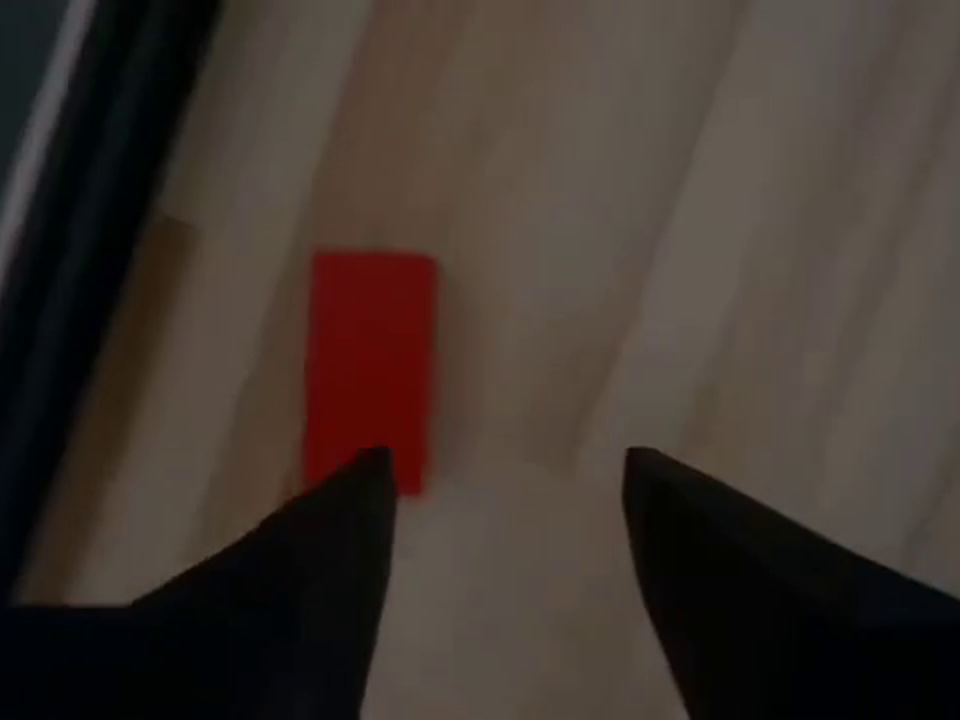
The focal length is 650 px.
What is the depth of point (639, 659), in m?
0.171
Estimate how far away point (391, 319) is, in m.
0.157
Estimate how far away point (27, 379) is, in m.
0.166
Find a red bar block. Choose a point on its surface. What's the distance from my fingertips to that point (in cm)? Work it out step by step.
Where the fingertips would meet: pixel (516, 479), depth ≈ 11.0 cm
Red bar block: pixel (369, 369), depth ≈ 15.7 cm
Ahead = object depth − fingertip depth = 15.7 − 11.0 = 4.7 cm
Right of the fingertips ≈ -3.1 cm
Down from the fingertips ≈ -1.8 cm
Distance = √(ahead² + right² + down²) = √(4.7² + (-3.1)² + (-1.8)²) = 5.9 cm
